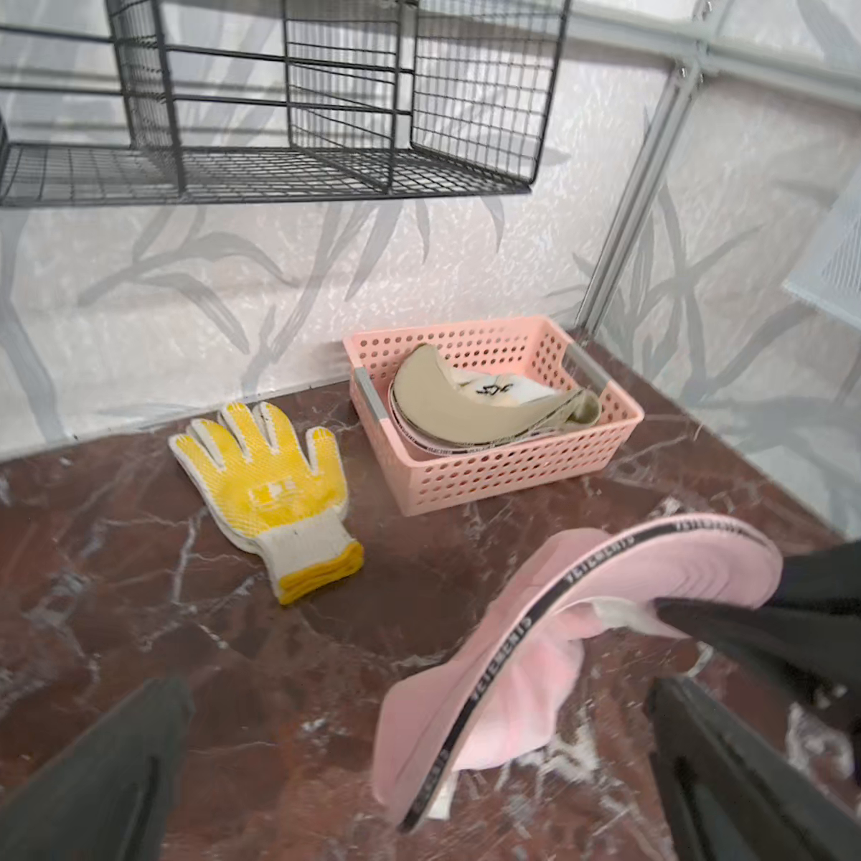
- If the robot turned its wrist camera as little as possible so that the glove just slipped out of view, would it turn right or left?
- Right.
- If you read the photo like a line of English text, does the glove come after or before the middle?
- Before.
